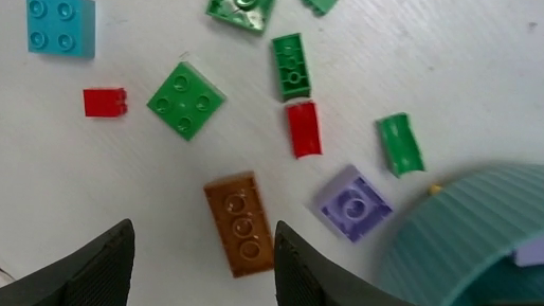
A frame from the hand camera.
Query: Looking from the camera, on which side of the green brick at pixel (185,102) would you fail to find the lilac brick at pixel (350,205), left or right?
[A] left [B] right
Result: [A] left
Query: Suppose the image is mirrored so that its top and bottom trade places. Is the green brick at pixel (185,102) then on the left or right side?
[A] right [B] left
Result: [B] left
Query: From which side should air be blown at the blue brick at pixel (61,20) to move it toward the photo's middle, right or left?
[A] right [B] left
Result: [B] left
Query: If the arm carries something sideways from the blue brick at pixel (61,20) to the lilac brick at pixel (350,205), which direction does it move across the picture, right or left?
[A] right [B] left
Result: [A] right
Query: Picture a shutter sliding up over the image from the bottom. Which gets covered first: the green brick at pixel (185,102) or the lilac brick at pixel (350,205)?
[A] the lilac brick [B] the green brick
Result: [A] the lilac brick
